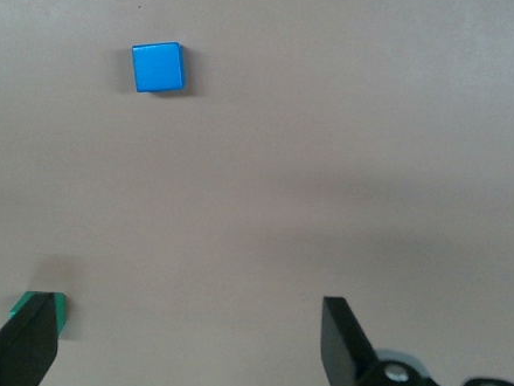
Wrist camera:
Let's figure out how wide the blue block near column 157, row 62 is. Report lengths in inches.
2.0

